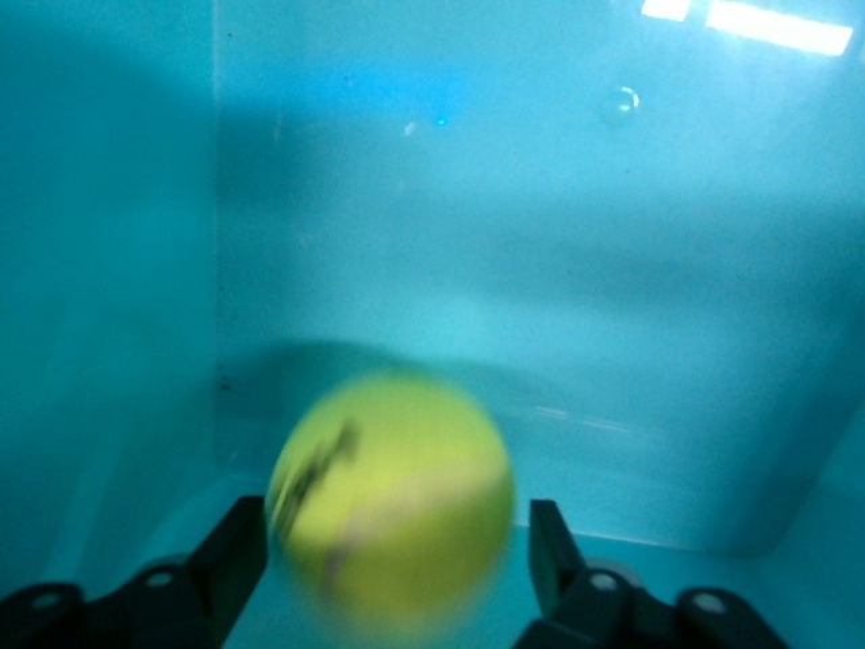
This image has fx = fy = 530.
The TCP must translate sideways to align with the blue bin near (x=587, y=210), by 56 mm to the right.
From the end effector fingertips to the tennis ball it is 33 mm.
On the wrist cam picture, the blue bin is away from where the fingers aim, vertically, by 95 mm up.
